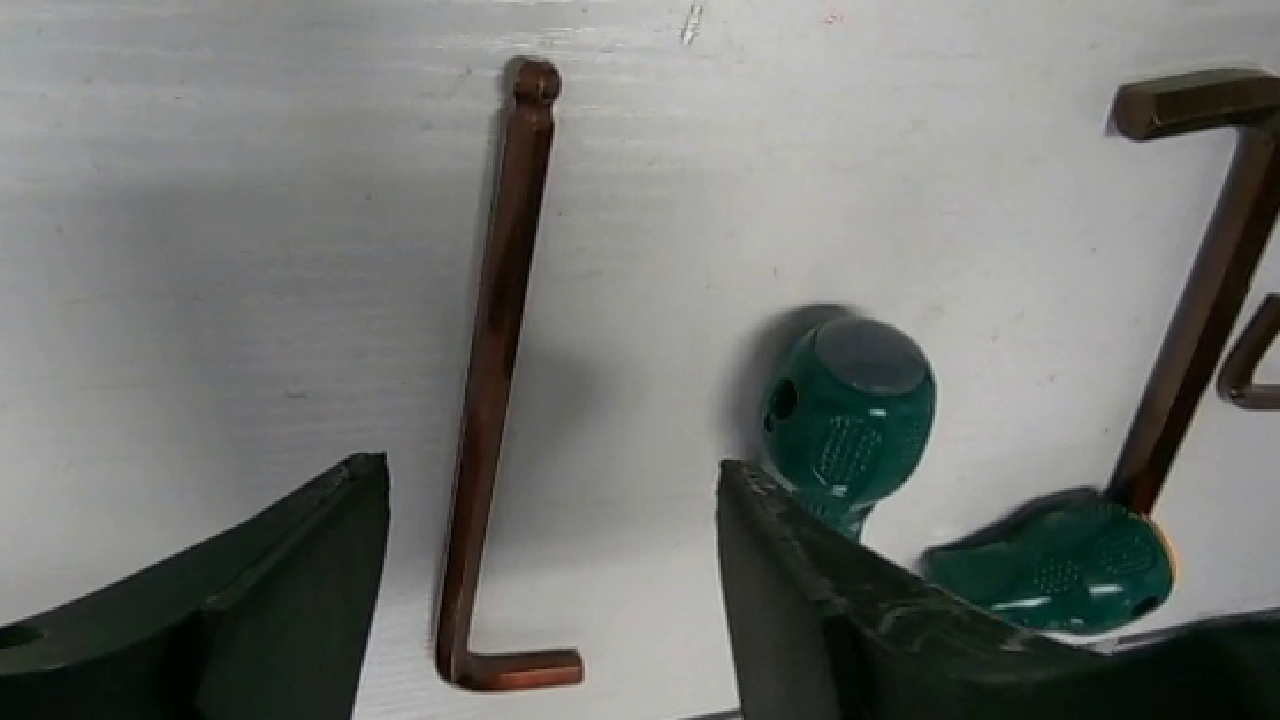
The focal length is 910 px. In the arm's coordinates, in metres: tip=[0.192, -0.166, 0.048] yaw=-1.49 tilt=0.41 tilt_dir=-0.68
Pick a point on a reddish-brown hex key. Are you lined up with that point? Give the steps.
Reddish-brown hex key: at (468, 668)
Spot straight below the gripper: (504, 367)
Offset right in the picture ~ -0.013 m
Offset up in the picture ~ -0.091 m
Picture right, in the arm's axes = (cos(yaw), sin(yaw)) = (cos(-1.49), sin(-1.49)) = (0.081, -0.997)
Picture up, in the arm's axes = (-sin(yaw), cos(yaw)) = (0.997, 0.081)
Move = offset right * picture right + offset up * picture up = -0.013 * (0.081, -0.997) + (-0.091) * (0.997, 0.081) = (-0.092, 0.006) m
Target = tip + move = (0.192, -0.166) + (-0.092, 0.006) = (0.100, -0.160) m
Length of the move = sqrt((-0.092)**2 + 0.006**2) = 0.092 m
Lined up (within 0.02 m)? 0.092 >= 0.02, so no
